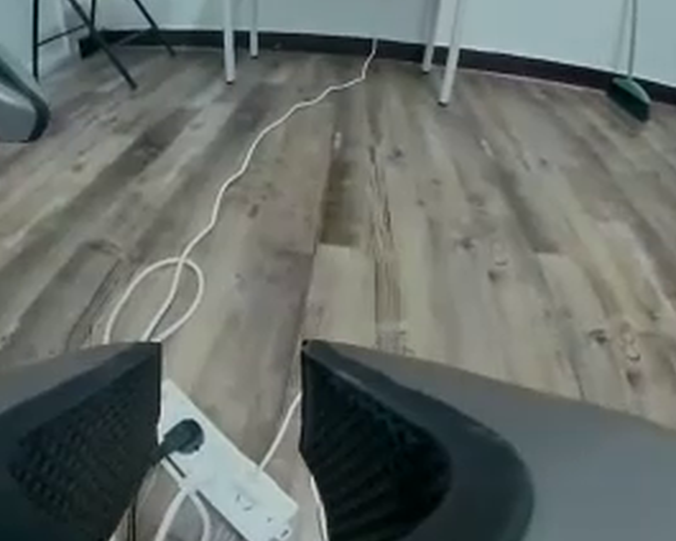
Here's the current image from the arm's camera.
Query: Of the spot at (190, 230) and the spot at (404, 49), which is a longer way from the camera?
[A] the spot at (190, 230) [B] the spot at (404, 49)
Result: B
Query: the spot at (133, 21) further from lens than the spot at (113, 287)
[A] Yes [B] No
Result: A
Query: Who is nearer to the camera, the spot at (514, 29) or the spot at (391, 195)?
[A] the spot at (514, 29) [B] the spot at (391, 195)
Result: B
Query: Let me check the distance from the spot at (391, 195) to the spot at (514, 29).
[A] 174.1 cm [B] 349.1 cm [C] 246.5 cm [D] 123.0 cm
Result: D
